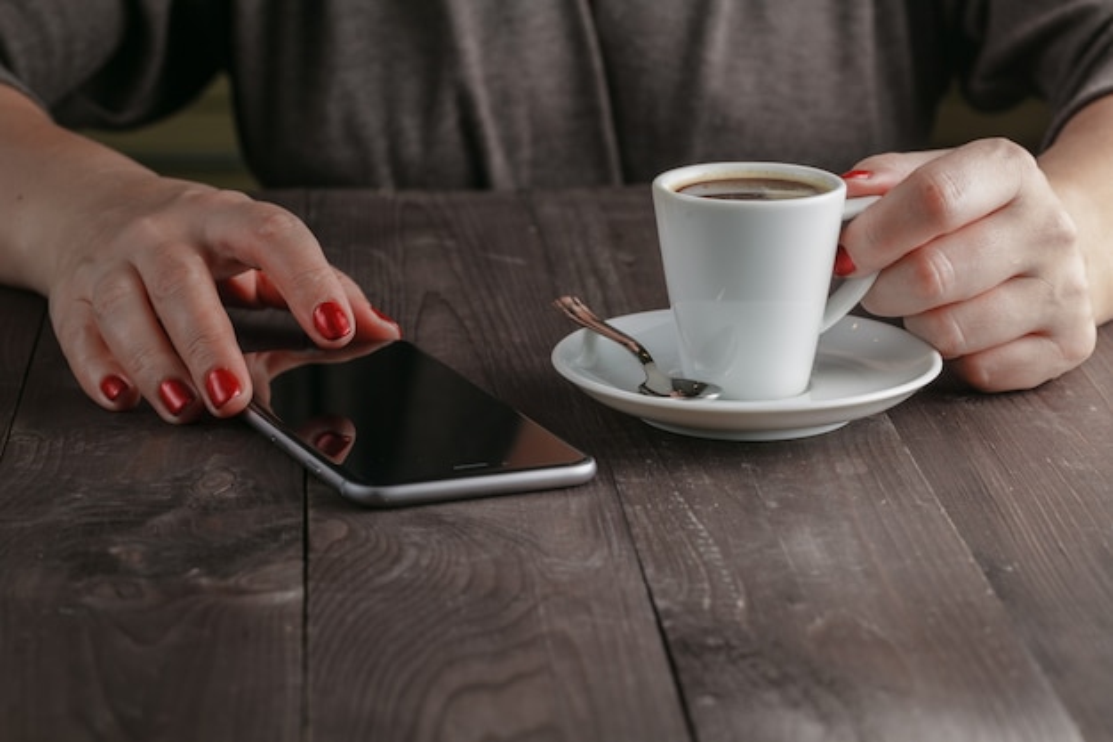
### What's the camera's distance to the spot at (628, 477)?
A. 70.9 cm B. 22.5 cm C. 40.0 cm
A

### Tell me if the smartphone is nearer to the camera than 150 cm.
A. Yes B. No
A

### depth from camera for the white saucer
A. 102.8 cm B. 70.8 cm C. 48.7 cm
B

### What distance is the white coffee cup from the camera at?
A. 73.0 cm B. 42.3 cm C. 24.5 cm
A

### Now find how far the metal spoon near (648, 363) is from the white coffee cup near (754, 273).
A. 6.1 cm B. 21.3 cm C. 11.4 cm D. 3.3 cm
A

